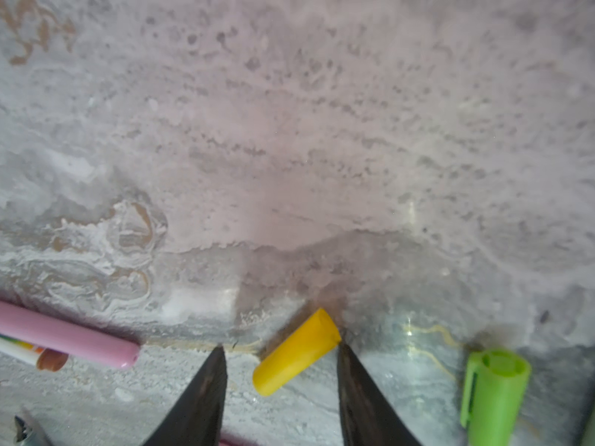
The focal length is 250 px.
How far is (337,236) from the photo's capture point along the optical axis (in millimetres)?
82

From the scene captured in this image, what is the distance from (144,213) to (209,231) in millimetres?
25

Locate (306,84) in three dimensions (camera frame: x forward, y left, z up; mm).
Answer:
(66, -2, 35)

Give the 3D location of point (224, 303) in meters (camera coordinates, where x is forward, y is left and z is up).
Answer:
(0.098, 0.029, -0.030)

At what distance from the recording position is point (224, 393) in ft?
0.30

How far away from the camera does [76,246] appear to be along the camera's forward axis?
0.10 metres

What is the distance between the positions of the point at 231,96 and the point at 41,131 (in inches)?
2.72

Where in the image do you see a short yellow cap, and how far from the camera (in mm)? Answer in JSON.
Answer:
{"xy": [297, 353], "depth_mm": 91}

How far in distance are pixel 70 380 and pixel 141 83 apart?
155 millimetres

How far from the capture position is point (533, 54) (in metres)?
0.06

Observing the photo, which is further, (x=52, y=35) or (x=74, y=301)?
(x=74, y=301)

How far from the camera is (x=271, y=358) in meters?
0.10

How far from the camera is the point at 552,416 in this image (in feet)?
0.33

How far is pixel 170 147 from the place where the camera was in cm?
7.6

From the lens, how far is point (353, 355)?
0.292 feet

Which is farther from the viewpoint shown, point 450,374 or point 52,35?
point 450,374

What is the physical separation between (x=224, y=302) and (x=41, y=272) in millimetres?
84

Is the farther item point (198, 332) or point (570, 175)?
point (198, 332)
